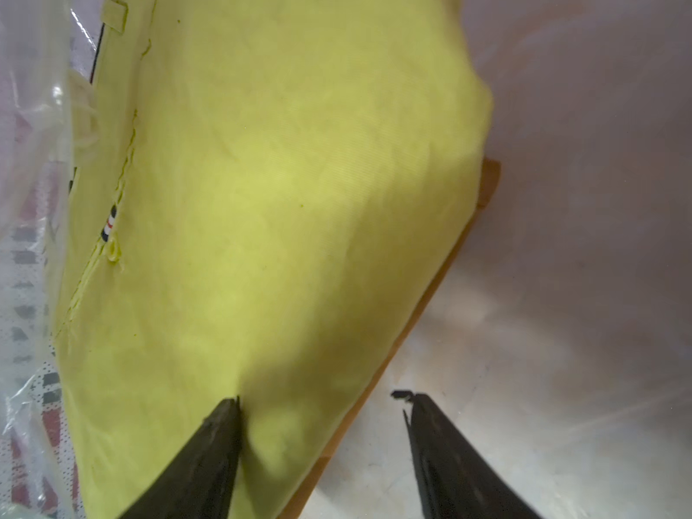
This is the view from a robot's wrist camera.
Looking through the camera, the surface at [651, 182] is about 10.7 centimeters away.
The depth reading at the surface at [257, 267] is 8.8 centimeters.
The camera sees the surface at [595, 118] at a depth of 11.6 centimeters.
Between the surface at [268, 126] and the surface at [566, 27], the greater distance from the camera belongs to the surface at [566, 27].
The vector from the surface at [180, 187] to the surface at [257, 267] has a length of 5.6 centimeters.
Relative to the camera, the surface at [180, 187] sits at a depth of 11.2 centimeters.
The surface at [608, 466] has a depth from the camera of 11.2 centimeters.
